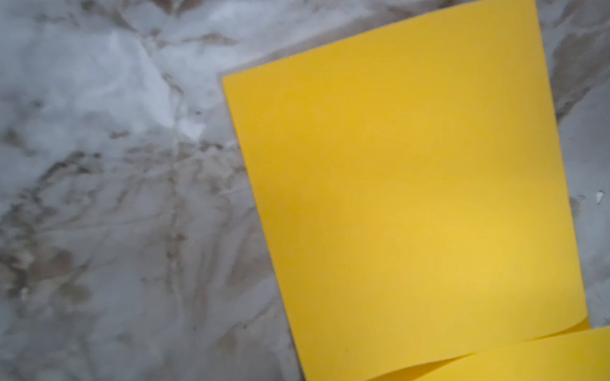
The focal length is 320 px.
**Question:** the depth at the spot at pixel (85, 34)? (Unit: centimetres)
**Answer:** 8.8 cm

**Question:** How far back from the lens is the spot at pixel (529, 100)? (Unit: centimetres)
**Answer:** 11.5 cm

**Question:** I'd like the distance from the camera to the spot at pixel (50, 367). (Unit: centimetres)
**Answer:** 8.1 cm

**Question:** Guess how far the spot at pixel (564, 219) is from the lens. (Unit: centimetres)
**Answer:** 11.7 cm

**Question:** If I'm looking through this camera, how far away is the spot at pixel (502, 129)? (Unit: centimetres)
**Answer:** 11.2 cm

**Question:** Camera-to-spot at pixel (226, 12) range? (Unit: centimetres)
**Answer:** 9.6 cm

